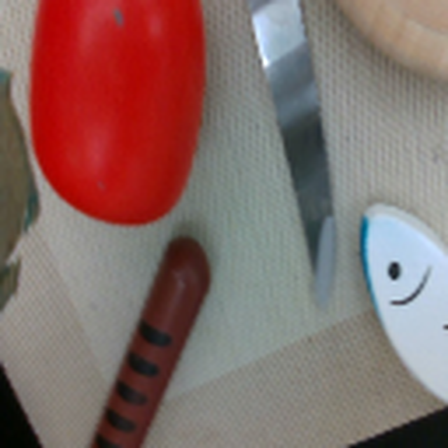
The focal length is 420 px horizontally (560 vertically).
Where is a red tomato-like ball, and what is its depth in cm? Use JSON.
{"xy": [117, 85], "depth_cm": 11.3}
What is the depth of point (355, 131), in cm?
14.8
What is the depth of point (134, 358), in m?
0.161
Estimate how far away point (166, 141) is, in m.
0.121
